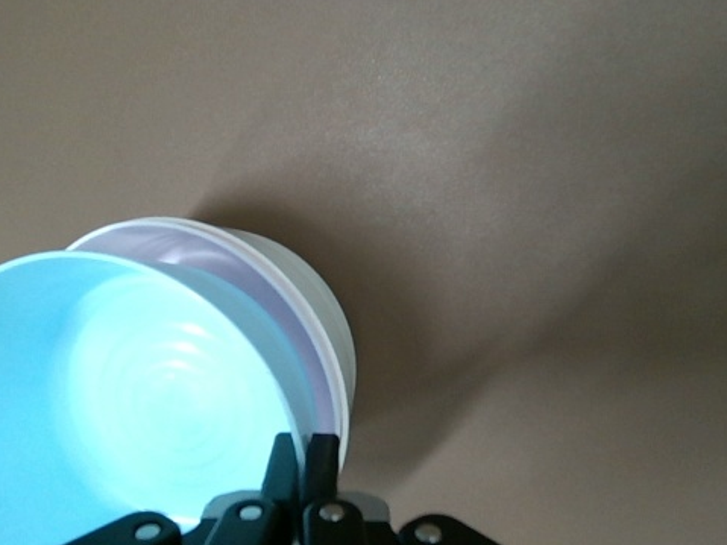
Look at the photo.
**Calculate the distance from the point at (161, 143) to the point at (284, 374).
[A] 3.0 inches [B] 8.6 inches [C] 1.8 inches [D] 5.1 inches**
[D] 5.1 inches

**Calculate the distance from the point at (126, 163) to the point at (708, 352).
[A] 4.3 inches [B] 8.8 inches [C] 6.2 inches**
[B] 8.8 inches

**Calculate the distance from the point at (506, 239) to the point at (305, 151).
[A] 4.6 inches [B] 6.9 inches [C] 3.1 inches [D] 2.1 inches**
[C] 3.1 inches

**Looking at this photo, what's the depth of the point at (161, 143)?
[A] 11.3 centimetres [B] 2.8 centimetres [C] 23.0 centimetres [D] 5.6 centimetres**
[C] 23.0 centimetres

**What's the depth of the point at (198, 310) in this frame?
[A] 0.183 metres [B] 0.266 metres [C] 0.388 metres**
[A] 0.183 metres

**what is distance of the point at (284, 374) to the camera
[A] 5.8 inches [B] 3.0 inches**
[A] 5.8 inches

